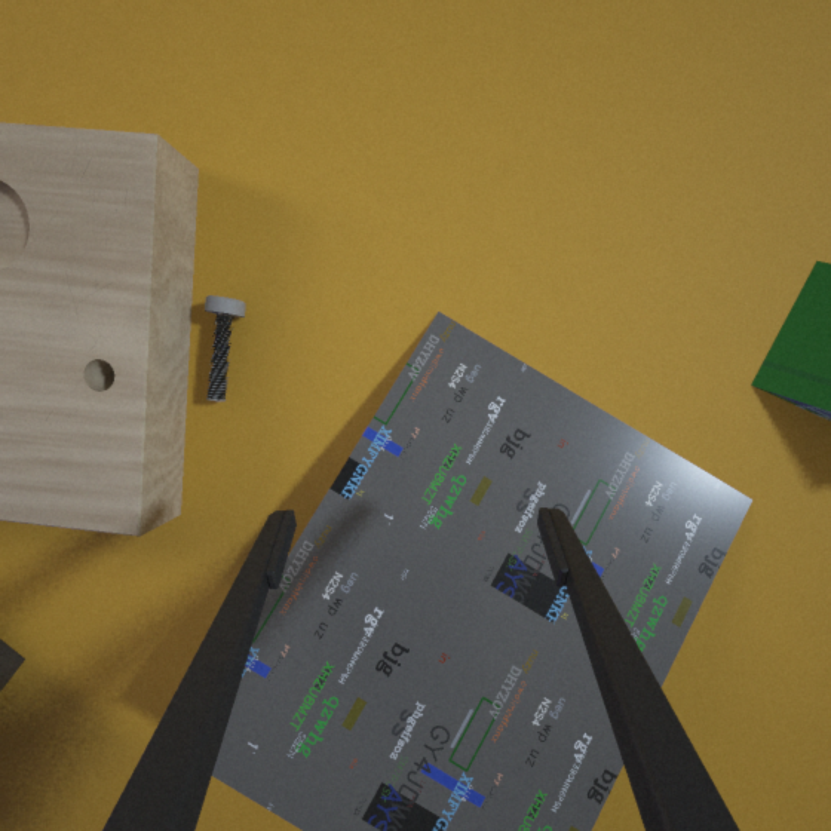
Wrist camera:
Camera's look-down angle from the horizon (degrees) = 84
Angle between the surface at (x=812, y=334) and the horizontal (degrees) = 30
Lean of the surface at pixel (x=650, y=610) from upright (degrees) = 77
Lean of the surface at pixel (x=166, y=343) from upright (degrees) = 0
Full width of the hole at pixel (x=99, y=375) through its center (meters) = 0.009
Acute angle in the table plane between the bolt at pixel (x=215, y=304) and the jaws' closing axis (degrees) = 82
